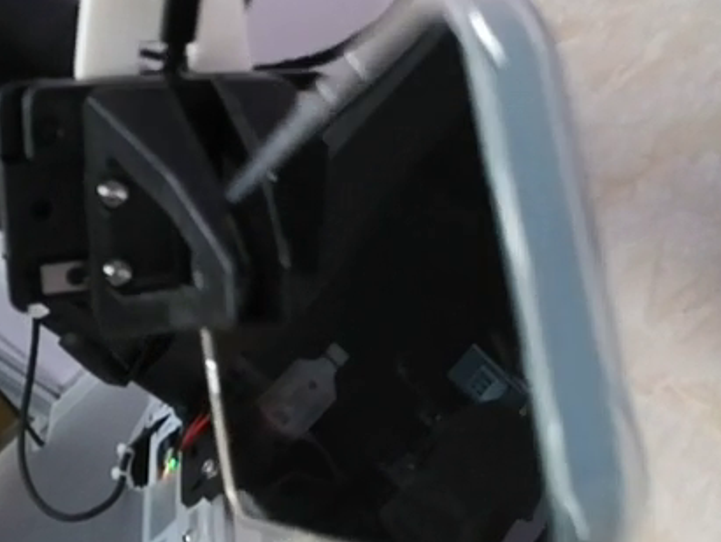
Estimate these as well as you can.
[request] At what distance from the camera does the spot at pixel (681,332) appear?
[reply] About 39 cm from the camera.
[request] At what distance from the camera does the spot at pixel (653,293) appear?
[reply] About 42 cm from the camera.
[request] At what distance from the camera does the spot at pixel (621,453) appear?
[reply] About 9 cm from the camera.
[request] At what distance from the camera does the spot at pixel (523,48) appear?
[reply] About 9 cm from the camera.
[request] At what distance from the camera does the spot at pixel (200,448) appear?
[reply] About 61 cm from the camera.
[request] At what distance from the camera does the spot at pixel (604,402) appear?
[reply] About 9 cm from the camera.
